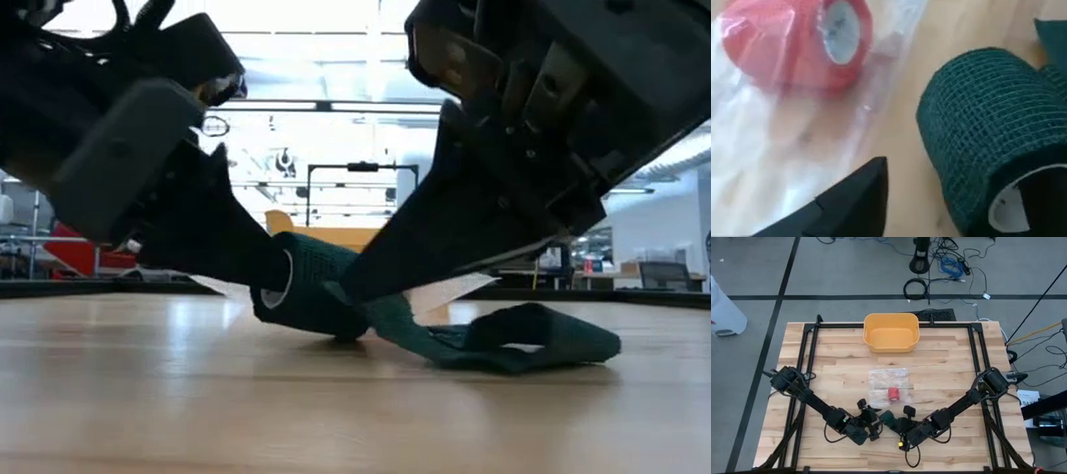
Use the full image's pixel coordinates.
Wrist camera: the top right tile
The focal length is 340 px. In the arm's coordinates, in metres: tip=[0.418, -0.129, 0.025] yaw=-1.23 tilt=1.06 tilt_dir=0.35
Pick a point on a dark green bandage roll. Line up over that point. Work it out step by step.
Dark green bandage roll: pixel (1004, 152)
Where the gripper would land: (952, 172)
Error right in the image ~ 0.012 m
Error up in the image ~ -0.004 m
Image right, in the arm's axes = (cos(yaw), sin(yaw)) = (cos(-1.23), sin(-1.23)) = (0.334, -0.942)
Image up, in the arm's axes = (-sin(yaw), cos(yaw)) = (0.942, 0.334)
Move = error right * image right + error up * image up = 0.012 * (0.334, -0.942) + (-0.004) * (0.942, 0.334) = (0.000, -0.013) m
New position = tip + move = (0.418, -0.129) + (0.000, -0.013) = (0.418, -0.142) m
Length of the move = sqrt(0.000**2 + (-0.013)**2) = 0.013 m
Already lined up (within 0.02 m)? 0.013 < 0.02, so yes
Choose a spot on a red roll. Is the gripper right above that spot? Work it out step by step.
Red roll: pixel (797, 30)
Where the gripper would land: (952, 172)
Error right in the image ~ -0.065 m
Error up in the image ~ 0.069 m
Image right, in the arm's axes = (cos(yaw), sin(yaw)) = (cos(-1.23), sin(-1.23)) = (0.334, -0.942)
Image up, in the arm's axes = (-sin(yaw), cos(yaw)) = (0.942, 0.334)
Move = error right * image right + error up * image up = -0.065 * (0.334, -0.942) + 0.069 * (0.942, 0.334) = (0.043, 0.084) m
New position = tip + move = (0.418, -0.129) + (0.043, 0.084) = (0.461, -0.045) m
Length of the move = sqrt(0.043**2 + 0.084**2) = 0.094 m
Lined up (within 0.02 m)? 0.094 >= 0.02, so no
